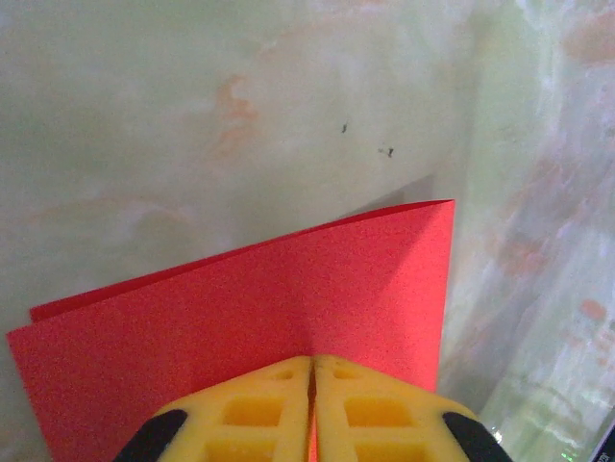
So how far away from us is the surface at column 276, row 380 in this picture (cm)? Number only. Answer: 7.5
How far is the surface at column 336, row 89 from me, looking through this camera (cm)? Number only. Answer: 8.2
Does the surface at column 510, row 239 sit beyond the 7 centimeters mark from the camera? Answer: yes
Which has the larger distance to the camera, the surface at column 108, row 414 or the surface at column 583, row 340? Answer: surface at column 583, row 340
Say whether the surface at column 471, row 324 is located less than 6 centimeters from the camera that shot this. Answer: no
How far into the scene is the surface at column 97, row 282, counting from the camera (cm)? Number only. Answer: 6.1
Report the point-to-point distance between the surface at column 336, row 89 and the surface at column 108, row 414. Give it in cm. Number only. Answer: 7.7
